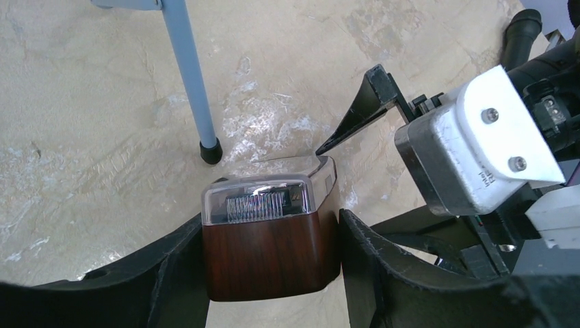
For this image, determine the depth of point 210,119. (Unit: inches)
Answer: 9.2 inches
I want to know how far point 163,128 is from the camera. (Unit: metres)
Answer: 0.271 metres
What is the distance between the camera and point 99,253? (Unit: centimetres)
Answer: 23.6 centimetres
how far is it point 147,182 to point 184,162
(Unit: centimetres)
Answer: 3.6 centimetres
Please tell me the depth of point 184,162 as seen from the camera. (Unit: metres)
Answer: 0.273 metres
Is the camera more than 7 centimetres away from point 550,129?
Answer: Yes
